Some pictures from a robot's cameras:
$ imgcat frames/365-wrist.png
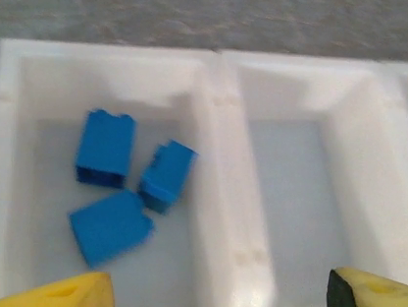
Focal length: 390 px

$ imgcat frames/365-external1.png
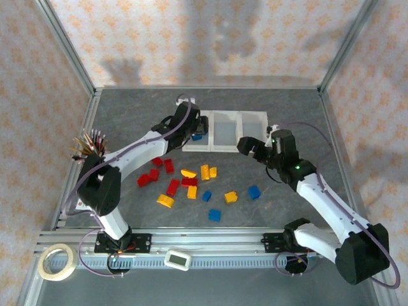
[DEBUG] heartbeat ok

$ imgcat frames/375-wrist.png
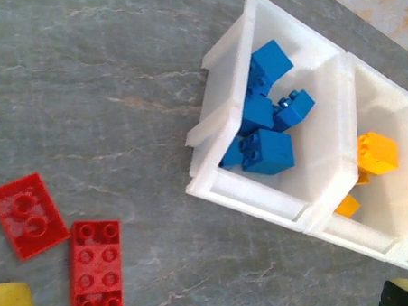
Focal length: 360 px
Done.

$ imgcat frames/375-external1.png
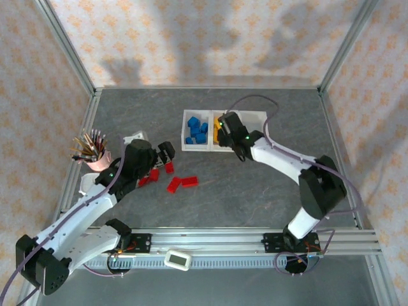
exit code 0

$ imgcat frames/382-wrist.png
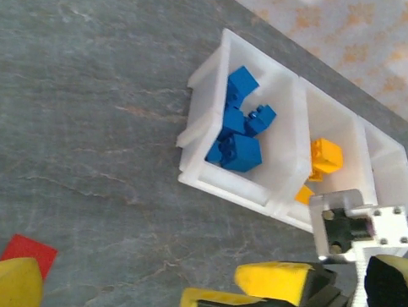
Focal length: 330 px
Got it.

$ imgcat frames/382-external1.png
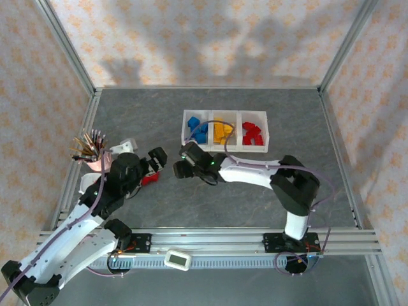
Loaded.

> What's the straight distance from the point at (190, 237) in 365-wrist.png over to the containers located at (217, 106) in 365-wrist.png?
About 9.5 cm apart.
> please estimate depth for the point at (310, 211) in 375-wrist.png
30.8 cm or so.
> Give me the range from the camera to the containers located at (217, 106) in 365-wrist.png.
It's roughly 22.0 cm from the lens.
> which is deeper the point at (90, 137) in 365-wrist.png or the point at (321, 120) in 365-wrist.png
The point at (321, 120) in 365-wrist.png is the more distant one.
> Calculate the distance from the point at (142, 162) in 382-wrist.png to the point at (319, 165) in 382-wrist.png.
Just about 24.5 cm.
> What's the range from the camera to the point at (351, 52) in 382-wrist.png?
Depth: 69.2 cm.
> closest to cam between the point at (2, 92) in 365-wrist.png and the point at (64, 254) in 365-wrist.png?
The point at (2, 92) in 365-wrist.png is closer to the camera.
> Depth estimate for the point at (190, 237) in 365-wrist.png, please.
26.3 cm.
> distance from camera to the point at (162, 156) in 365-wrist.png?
I'd say 23.1 cm.
